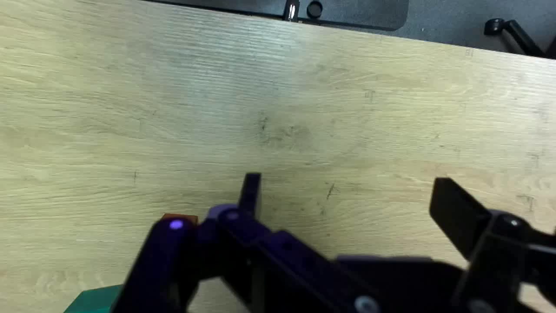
Determine the additional camera distance of the point at (342,14) over the point at (51,73).
629 mm
Determine the additional camera distance of the point at (435,203) over the point at (517,224).
45 mm
Tell me the distance between the camera and the point at (98,130).
362 mm
The point at (51,109) — depth?
353 mm
Next, the distance between the point at (435,203) and the point at (98,130).
354 mm
What's the z-distance of the point at (211,286) from the camera?
402 mm
